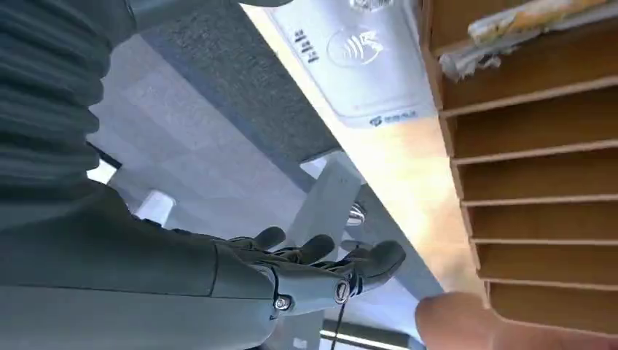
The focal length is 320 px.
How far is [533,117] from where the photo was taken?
0.501 ft

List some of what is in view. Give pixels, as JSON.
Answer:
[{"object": "sensor", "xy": [350, 59]}]

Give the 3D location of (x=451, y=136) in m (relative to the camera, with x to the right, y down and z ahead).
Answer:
(0.072, -0.021, 0.159)

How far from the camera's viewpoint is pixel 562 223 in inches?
6.34

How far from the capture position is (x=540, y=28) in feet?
0.466

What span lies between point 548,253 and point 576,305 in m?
0.034

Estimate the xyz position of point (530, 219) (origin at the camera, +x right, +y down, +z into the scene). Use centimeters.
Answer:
(12.0, 2.3, 17.0)

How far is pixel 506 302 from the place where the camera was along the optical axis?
0.639ft

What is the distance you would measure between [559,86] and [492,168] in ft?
0.191

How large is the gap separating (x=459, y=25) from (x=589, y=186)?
0.094 m

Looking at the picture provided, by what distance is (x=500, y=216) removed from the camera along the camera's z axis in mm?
179

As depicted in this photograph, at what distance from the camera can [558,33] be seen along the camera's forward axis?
0.145 m

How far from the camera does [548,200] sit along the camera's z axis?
147 mm

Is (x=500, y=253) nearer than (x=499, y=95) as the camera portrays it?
No

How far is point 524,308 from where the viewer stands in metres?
0.189

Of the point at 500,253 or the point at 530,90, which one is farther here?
the point at 500,253

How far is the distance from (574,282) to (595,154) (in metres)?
0.066
